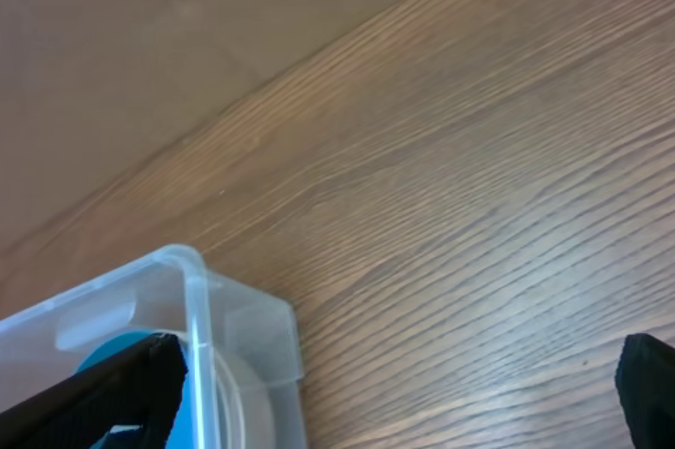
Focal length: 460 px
the container at [161, 294] camera distance (meters) ... 0.35
sideways alignment to the container at [161, 294] (meters; count right as positive) ... -0.18
